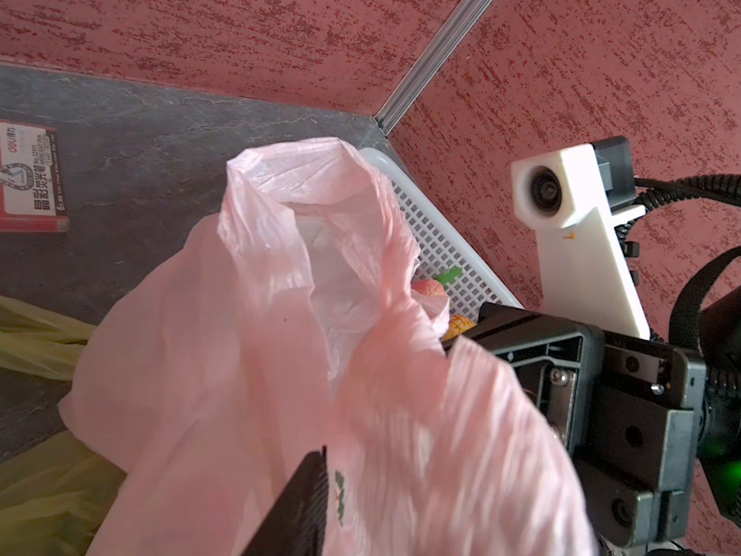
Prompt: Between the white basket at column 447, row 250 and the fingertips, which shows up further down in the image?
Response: the fingertips

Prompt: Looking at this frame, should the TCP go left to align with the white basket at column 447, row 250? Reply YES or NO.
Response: NO

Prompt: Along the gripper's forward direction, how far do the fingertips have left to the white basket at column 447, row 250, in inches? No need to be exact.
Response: 16

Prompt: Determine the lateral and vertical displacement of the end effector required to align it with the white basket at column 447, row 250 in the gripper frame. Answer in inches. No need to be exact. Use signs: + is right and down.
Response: 2, 6

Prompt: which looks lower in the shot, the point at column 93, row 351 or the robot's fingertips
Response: the robot's fingertips

